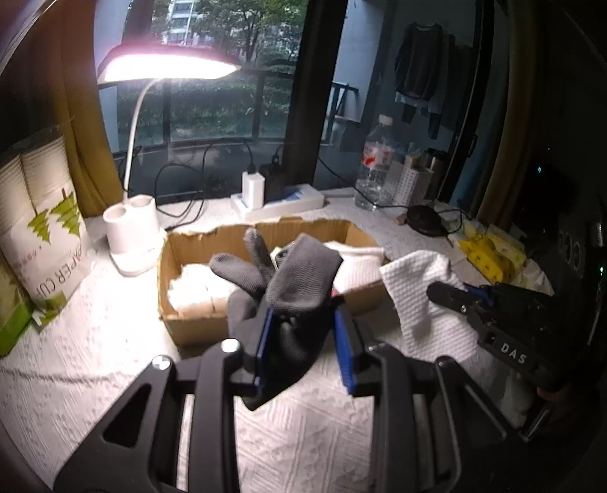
**Question:** Which is the more distant of the spot at (342, 339) and the spot at (485, 296)?
A) the spot at (342, 339) B) the spot at (485, 296)
**Answer:** B) the spot at (485, 296)

**Question:** So how far away from us is the spot at (153, 404) in this picture?
A) 67 millimetres B) 32 millimetres C) 96 millimetres D) 46 millimetres
**Answer:** D) 46 millimetres

**Question:** what's the gap in depth from the spot at (297, 368) to the spot at (386, 146)
A) 726 millimetres B) 344 millimetres
**Answer:** B) 344 millimetres

**Question:** Depth order question: does the spot at (169, 242) come after the spot at (435, 124) going away from the camera?
A) Yes B) No
**Answer:** B) No

**Question:** distance from the spot at (485, 296) to the spot at (342, 339)?
A) 150 millimetres B) 283 millimetres C) 79 millimetres D) 536 millimetres
**Answer:** A) 150 millimetres

